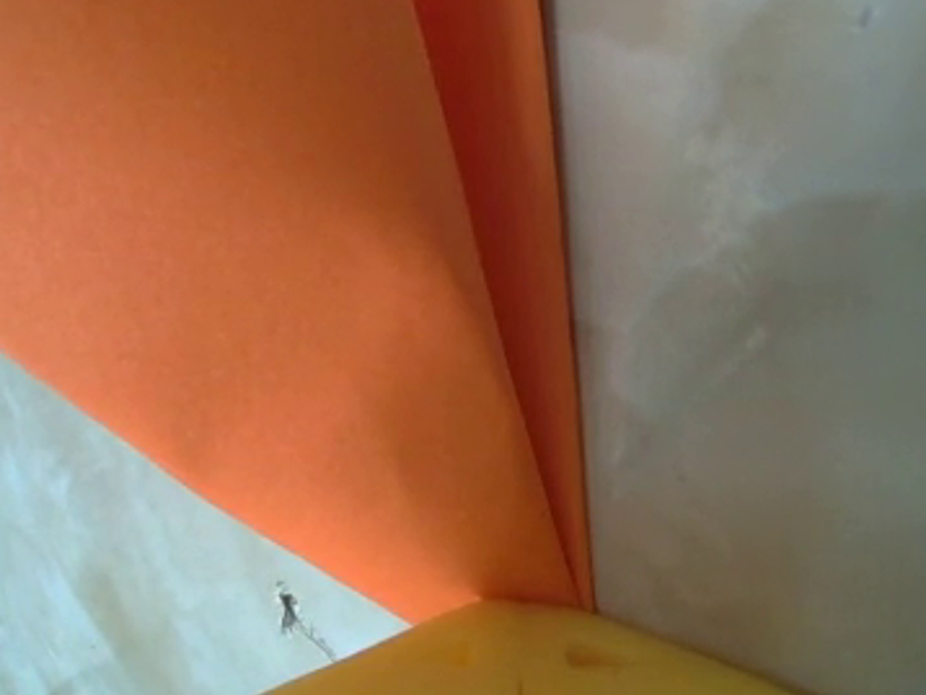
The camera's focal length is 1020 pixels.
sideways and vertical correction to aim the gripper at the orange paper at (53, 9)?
1.7 inches left; 2.1 inches up
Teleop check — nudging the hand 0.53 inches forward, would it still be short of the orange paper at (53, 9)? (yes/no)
yes
